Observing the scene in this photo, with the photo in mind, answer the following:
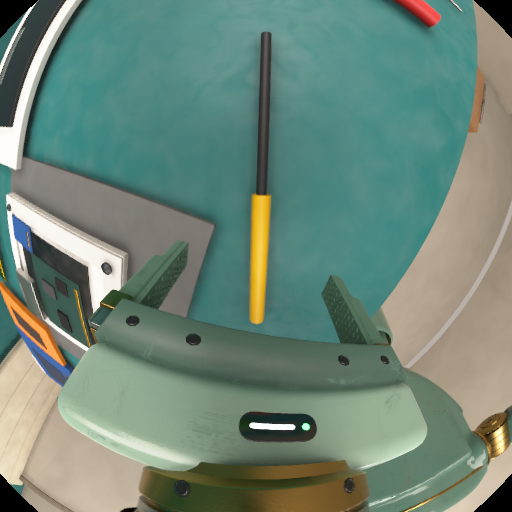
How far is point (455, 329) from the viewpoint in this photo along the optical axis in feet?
4.17

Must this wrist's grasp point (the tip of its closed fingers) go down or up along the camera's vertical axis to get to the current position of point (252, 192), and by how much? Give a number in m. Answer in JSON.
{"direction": "up", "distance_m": 0.072}

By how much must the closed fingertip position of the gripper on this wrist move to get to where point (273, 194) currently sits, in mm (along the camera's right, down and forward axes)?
(14, -70, 37)

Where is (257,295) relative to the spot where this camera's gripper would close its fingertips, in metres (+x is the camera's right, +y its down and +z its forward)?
(-0.001, 0.032, 0.066)

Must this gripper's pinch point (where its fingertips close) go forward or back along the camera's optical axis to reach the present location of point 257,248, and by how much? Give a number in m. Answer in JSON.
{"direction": "forward", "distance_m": 0.043}

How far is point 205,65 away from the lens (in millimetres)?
130

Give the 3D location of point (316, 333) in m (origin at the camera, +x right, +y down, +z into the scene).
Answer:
(0.087, 0.112, 0.269)

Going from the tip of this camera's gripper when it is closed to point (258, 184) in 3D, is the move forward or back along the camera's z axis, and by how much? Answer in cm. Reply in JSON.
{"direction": "forward", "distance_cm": 2.1}

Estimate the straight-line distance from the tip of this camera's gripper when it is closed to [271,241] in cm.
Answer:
6.5

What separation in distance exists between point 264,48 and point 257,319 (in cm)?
29.0

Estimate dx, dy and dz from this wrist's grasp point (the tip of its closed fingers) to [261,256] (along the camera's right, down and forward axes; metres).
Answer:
(0.003, -0.010, 0.046)

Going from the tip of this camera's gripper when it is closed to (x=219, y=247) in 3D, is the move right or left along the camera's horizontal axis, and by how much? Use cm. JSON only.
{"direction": "left", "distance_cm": 4.1}

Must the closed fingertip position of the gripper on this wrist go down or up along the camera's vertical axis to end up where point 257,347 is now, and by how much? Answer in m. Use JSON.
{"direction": "down", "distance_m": 0.018}

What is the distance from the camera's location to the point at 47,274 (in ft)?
0.67

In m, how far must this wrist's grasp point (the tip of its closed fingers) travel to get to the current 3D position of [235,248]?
0.07

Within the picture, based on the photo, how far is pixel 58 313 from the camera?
23.5cm

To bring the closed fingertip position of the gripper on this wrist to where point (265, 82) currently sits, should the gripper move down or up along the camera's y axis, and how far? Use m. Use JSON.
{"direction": "up", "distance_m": 0.161}

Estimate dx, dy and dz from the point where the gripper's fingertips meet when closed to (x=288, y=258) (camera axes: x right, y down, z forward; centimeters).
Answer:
(3.3, -0.8, 6.6)
